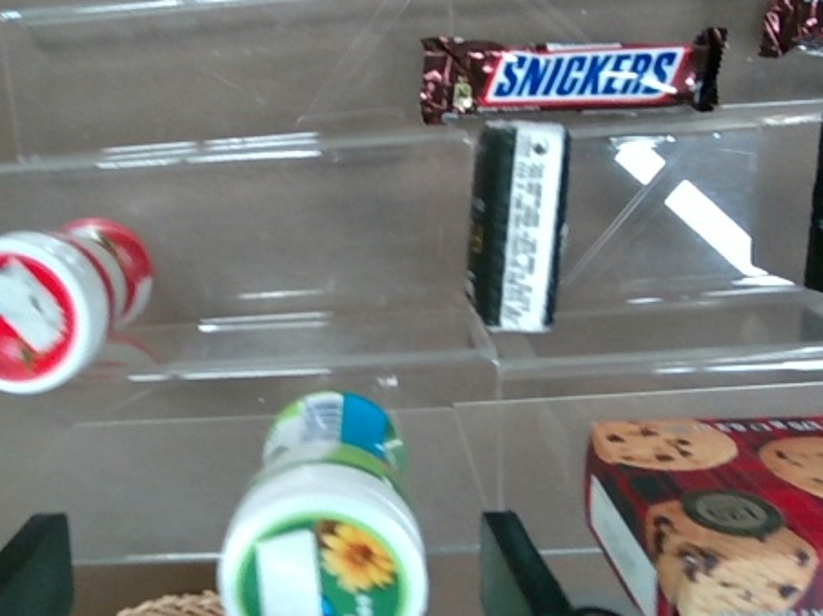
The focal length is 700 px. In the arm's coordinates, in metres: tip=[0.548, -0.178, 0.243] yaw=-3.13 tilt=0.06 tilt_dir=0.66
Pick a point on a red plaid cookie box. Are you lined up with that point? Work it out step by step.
Red plaid cookie box: pixel (751, 524)
Spot straight below the gripper: (312, 372)
Error right in the picture: about 0.123 m
Error up in the picture: about -0.021 m
Picture right, in the arm's axes = (cos(yaw), sin(yaw)) = (cos(-3.13), sin(-3.13)) = (-1.000, -0.012)
Picture up, in the arm's axes = (-sin(yaw), cos(yaw)) = (0.012, -1.000)
Move = error right * picture right + error up * picture up = 0.123 * (-1.000, -0.012) + (-0.021) * (0.012, -1.000) = (-0.123, 0.020) m
Goal = tip + move = (0.548, -0.178) + (-0.123, 0.020) = (0.425, -0.158) m
Distance to move = sqrt((-0.123)^2 + 0.020^2) = 0.125 m
Lined up (within 0.02 m)? 0.125 >= 0.02, so no
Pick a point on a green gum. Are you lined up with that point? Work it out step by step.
Green gum: pixel (324, 569)
Spot straight below the gripper: (312, 372)
Error right in the picture: about 0.009 m
Error up in the picture: about -0.026 m
Picture right, in the arm's axes = (cos(yaw), sin(yaw)) = (cos(-3.13), sin(-3.13)) = (-1.000, -0.012)
Picture up, in the arm's axes = (-sin(yaw), cos(yaw)) = (0.012, -1.000)
Move = error right * picture right + error up * picture up = 0.009 * (-1.000, -0.012) + (-0.026) * (0.012, -1.000) = (-0.009, 0.026) m
Goal = tip + move = (0.548, -0.178) + (-0.009, 0.026) = (0.539, -0.152) m
Distance to move = sqrt((-0.009)^2 + 0.026^2) = 0.028 m
Lined up (within 0.02 m)? 0.028 >= 0.02, so no
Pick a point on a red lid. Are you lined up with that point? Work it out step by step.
Red lid: pixel (24, 308)
Spot straight below the gripper: (312, 372)
Error right in the picture: about -0.096 m
Error up in the picture: about 0.031 m
Picture right, in the arm's axes = (cos(yaw), sin(yaw)) = (cos(-3.13), sin(-3.13)) = (-1.000, -0.012)
Picture up, in the arm's axes = (-sin(yaw), cos(yaw)) = (0.012, -1.000)
Move = error right * picture right + error up * picture up = -0.096 * (-1.000, -0.012) + 0.031 * (0.012, -1.000) = (0.096, -0.030) m
Goal = tip + move = (0.548, -0.178) + (0.096, -0.030) = (0.644, -0.208) m
Distance to move = sqrt(0.096^2 + (-0.030)^2) = 0.101 m
Lined up (within 0.02 m)? 0.101 >= 0.02, so no
